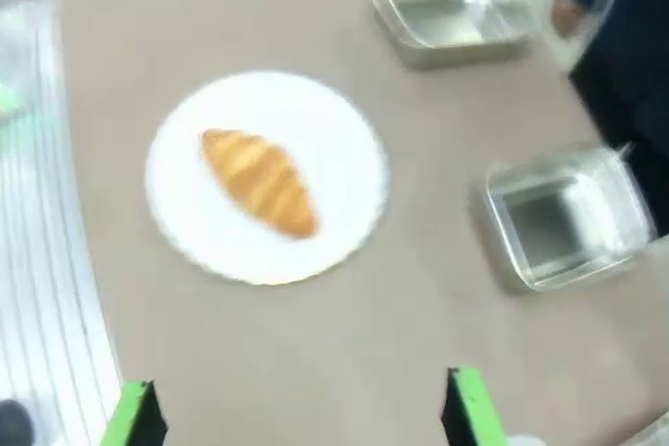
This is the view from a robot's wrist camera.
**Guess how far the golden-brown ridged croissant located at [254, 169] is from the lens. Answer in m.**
0.420m

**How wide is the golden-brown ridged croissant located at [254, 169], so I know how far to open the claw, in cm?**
6.3cm

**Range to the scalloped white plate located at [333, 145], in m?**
0.469m

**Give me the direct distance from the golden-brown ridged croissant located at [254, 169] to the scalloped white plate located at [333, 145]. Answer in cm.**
9.6cm

